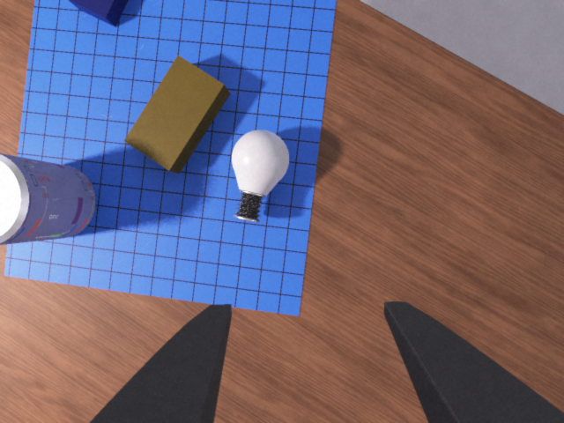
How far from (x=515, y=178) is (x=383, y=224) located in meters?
0.129

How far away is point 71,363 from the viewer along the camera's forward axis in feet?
1.449

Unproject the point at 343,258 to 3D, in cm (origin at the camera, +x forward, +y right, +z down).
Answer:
(42.0, 5.9, 4.6)

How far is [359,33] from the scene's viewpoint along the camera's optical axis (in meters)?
0.419

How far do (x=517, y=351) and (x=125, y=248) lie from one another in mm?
392

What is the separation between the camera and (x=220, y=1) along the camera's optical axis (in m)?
0.428

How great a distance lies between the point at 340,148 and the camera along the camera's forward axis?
0.420 metres

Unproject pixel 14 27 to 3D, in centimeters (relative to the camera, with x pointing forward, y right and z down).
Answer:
(44.6, -27.6, -19.0)

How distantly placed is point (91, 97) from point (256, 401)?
347 mm

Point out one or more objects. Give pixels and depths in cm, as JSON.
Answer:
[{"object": "can", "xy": [42, 200], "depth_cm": 34.9}, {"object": "block", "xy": [177, 115], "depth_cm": 40.0}, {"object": "bulb", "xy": [257, 169], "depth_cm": 37.5}]

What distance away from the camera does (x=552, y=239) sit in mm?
405

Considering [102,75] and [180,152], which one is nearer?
[180,152]

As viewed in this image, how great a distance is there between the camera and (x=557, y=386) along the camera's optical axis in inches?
15.92

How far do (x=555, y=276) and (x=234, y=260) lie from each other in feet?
0.996

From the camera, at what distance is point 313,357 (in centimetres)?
42.2

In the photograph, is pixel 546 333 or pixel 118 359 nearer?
pixel 546 333

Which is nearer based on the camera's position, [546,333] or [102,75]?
[546,333]

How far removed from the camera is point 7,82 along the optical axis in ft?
1.467
